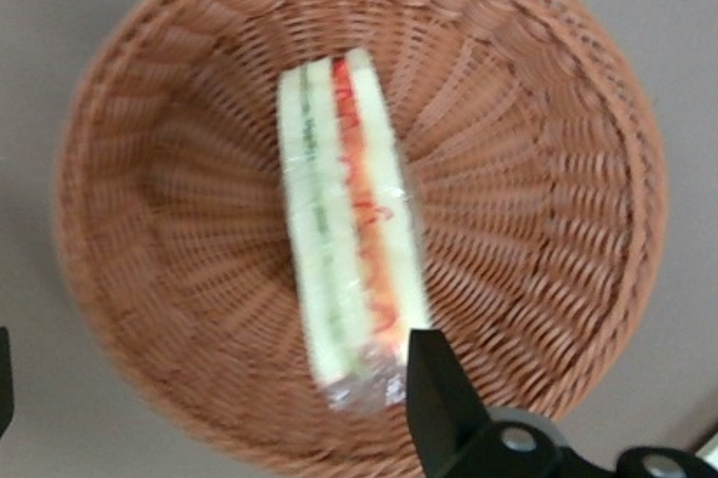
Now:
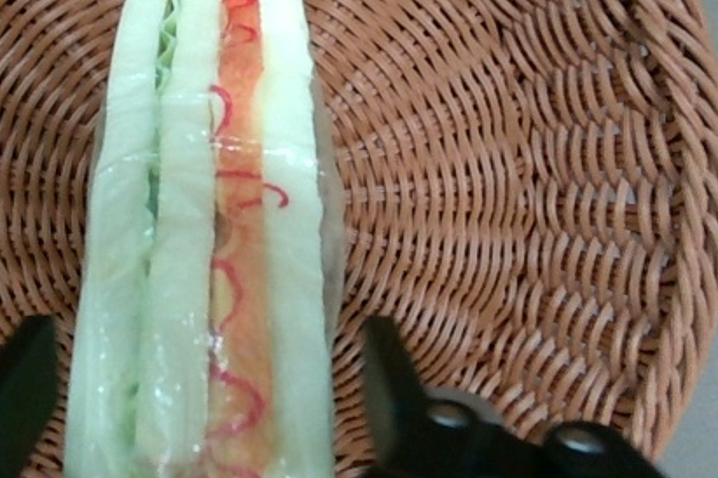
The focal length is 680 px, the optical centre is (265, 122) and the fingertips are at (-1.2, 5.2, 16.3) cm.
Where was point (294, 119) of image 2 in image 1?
[387, 169]
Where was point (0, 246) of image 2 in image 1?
[223, 247]
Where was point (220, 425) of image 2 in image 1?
[377, 328]
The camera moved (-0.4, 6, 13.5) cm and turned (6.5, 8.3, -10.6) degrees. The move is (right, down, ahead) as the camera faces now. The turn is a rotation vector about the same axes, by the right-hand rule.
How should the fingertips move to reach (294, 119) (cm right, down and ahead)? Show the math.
In image 1: (387, 169)
Lens distortion: small
Corrected for the turn = (387, 169) rotated by (-6.5, -8.3, 10.6) degrees = (271, 259)
Disparity in y = 259 - 119 = 140 px
Pixels from centre = 259 - 122 = 137 px
Depth = (focal length * move down - pixels from centre * move ahead) / disparity = (680 * 6 - 137 * 13.5) / 140 = (4080 - 1849.5) / 140 = 2230.5 / 140 = 15.9 cm
Right of the camera = (x - centre x) * depth / focal length = (294 - 265) * 15.9 / 680 = 0.7 cm
Down from the camera = (y - centre y) * depth / focal length = (119 - 122) * 15.9 / 680 = -0.1 cm
Offset = (right, down, depth) - fingertips = (0.7, -0.1, 15.9) - (-1.2, 5.2, 16.3) = (1.9, -5.3, -0.4) cm
Between the fingers? no
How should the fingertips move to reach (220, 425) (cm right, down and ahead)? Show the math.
In image 1: (377, 328)
Lens distortion: small, but the parallax is too slight for a reliable depth
Depth ~ 11.8 cm
Right of the camera = (x - centre x) * depth / focal length = (220 - 265) * 11.8 / 680 = -0.8 cm
Down from the camera = (y - centre y) * depth / focal length = (425 - 122) * 11.8 / 680 = 5.3 cm
Offset = (right, down, depth) - fingertips = (-0.8, 5.3, 11.8) - (-1.2, 5.2, 16.3) = (0.4, 0.1, -4.5) cm
Between the fingers? maybe
